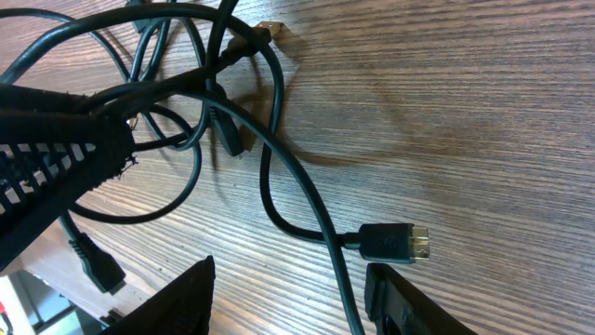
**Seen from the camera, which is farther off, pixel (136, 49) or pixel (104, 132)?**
pixel (136, 49)

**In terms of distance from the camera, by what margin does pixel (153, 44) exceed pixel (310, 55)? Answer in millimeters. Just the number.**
59

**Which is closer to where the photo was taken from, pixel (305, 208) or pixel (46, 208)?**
pixel (46, 208)

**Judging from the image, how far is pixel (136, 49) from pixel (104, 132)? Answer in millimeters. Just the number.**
141

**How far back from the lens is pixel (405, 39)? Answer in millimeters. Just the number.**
134

